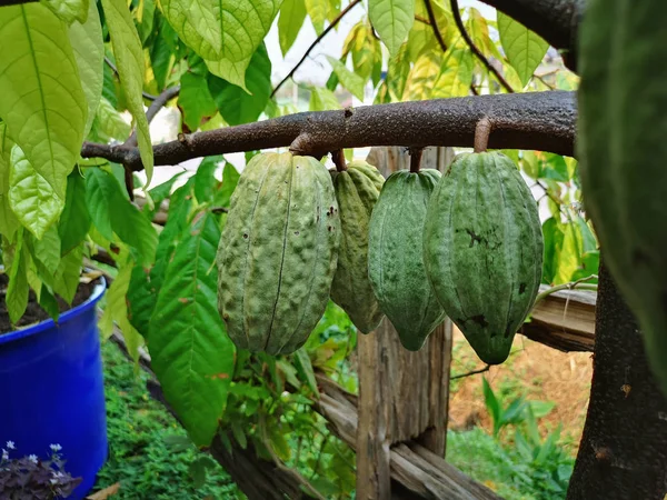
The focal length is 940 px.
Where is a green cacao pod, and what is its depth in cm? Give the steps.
Location: (484, 250)
Edge pixels: (477, 155), (493, 363)
Span in pixels = √((493 − 477)² + (363 − 155)²) = 209 px
Actual span ≈ 15.0 cm
Depth = focal length × actual span ÷ span in pixels = 940 × 15.0 ÷ 209 = 67.5 cm
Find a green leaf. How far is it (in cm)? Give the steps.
Location: (192, 335)
Edge pixels: (192, 221), (199, 446)
Span in pixels = √((199 − 192)² + (446 − 221)²) = 225 px
Actual span ≈ 24.8 cm
Depth = focal length × actual span ÷ span in pixels = 940 × 24.8 ÷ 225 = 103.6 cm
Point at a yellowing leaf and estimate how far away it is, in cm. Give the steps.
Location: (32, 196)
Edge pixels: (12, 148), (46, 230)
Span in pixels = √((46 − 12)² + (230 − 148)²) = 89 px
Actual span ≈ 7.6 cm
Depth = focal length × actual span ÷ span in pixels = 940 × 7.6 ÷ 89 = 80.3 cm
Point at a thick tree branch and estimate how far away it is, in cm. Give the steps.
Location: (381, 128)
Edge pixels: (81, 151), (575, 115)
Span in pixels = √((575 − 81)² + (151 − 115)²) = 495 px
Actual span ≈ 39.5 cm
Depth = focal length × actual span ÷ span in pixels = 940 × 39.5 ÷ 495 = 75.0 cm
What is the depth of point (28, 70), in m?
0.65
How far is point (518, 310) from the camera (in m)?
0.67
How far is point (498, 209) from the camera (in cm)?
66.7
